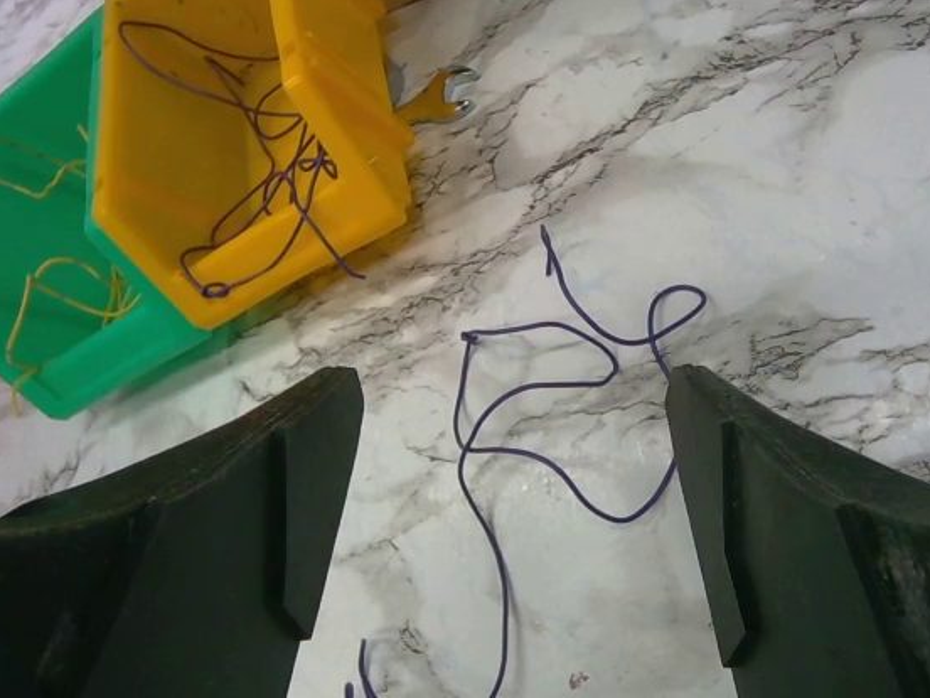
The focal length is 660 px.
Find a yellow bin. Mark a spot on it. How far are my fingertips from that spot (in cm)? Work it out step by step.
Where the fingertips would meet: at (513, 384), depth ≈ 14.9 cm
Yellow bin: at (287, 19), depth ≈ 25.4 cm
Ahead = object depth − fingertip depth = 25.4 − 14.9 = 10.5 cm
Right of the fingertips ≈ -9.2 cm
Down from the fingertips ≈ -12.7 cm
Straight-line distance = √(ahead² + right² + down²) = √(10.5² + (-9.2)² + (-12.7)²) = 18.9 cm
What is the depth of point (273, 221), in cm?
27.6
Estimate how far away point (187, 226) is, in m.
0.310
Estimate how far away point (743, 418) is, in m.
0.107
